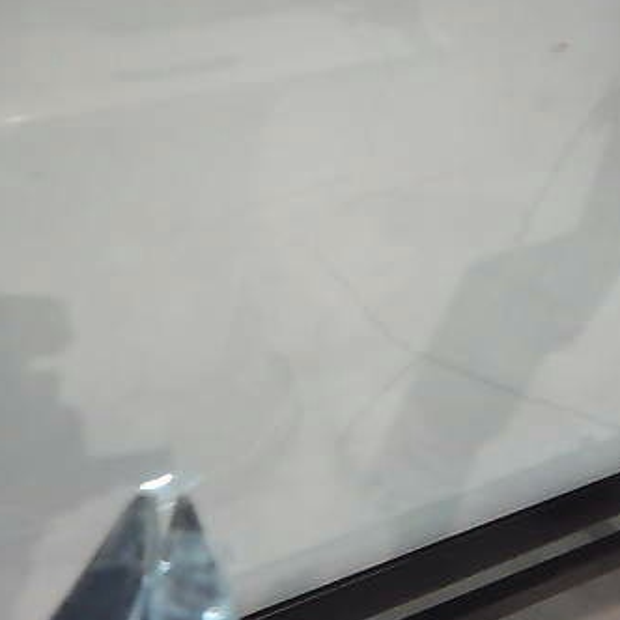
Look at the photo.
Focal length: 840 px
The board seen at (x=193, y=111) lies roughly 12.8 inches from the fingertips.
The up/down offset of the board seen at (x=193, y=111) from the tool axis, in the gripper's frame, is 3.4 inches down.
